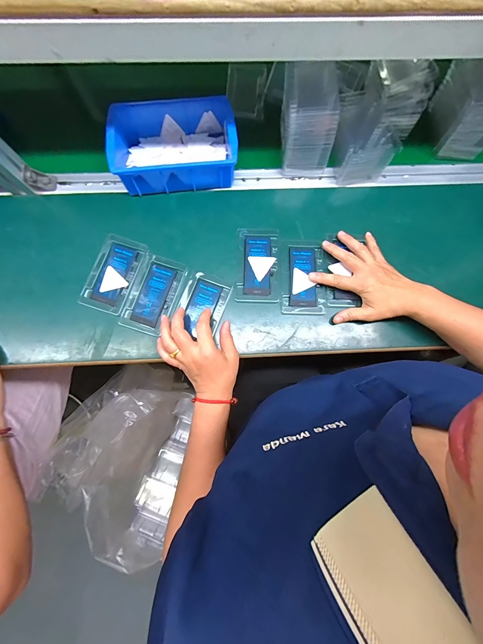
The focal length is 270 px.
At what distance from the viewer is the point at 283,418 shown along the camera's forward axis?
0.264 metres

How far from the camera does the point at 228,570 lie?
0.149m

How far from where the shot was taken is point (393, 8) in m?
0.284

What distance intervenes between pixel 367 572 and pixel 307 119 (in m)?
0.502

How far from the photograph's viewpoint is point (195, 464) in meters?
0.359

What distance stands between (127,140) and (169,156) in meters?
0.083

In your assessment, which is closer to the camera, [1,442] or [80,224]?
[1,442]

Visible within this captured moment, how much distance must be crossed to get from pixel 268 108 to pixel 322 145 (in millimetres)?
162

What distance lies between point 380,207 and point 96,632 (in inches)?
68.88

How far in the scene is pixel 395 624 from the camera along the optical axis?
11.0cm

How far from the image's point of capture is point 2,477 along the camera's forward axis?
0.391 meters

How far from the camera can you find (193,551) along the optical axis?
17.1 cm

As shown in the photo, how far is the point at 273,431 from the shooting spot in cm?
24.7

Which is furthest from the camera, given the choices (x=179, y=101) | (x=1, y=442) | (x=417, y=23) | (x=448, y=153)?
(x=448, y=153)

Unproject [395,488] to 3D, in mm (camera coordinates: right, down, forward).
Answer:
(83, 90, 145)

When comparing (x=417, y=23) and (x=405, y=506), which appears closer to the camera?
(x=405, y=506)

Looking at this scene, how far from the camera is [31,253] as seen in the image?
17.66 inches

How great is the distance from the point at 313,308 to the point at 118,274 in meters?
0.327

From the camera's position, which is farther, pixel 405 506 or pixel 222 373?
pixel 222 373

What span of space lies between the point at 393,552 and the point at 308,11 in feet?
1.516

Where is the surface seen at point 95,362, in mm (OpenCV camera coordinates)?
(-231, 64, 425)

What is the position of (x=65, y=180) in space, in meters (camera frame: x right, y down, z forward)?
(-0.315, -0.252, 0.481)

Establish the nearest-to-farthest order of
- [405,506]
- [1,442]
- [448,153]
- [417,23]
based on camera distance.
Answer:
[405,506]
[417,23]
[1,442]
[448,153]
